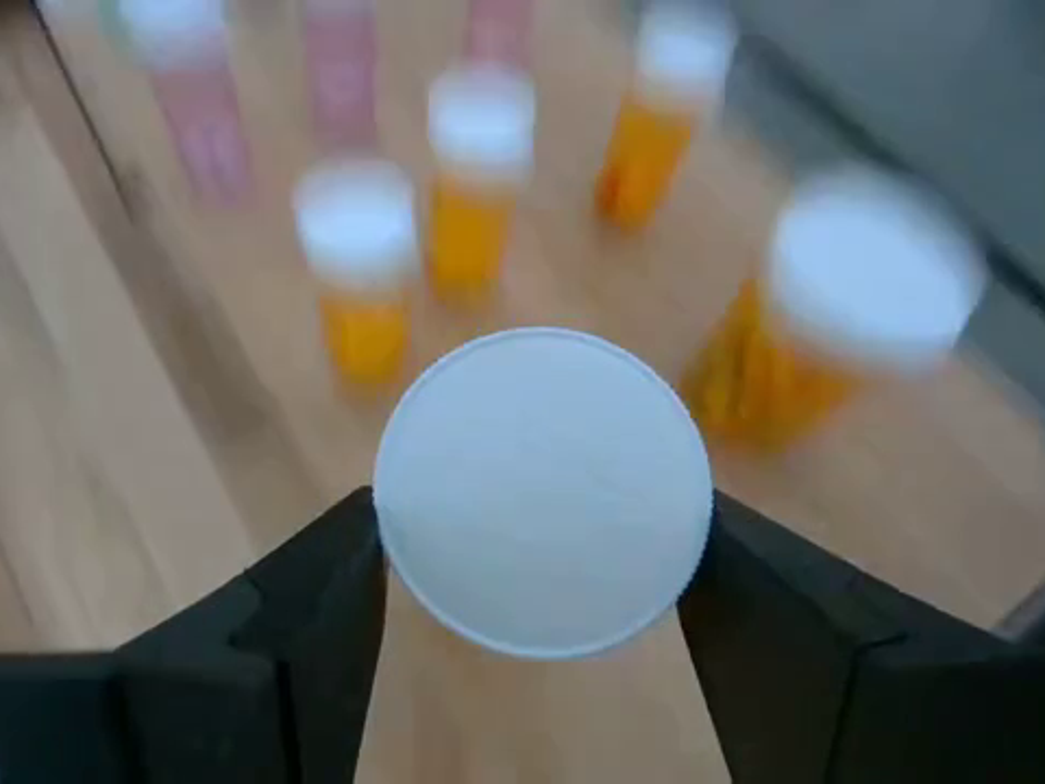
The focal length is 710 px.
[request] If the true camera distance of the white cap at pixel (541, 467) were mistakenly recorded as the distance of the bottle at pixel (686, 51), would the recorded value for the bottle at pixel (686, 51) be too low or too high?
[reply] too low
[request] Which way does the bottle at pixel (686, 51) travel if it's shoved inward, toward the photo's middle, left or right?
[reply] left
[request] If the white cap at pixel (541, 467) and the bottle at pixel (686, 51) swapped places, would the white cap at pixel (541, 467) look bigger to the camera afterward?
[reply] no
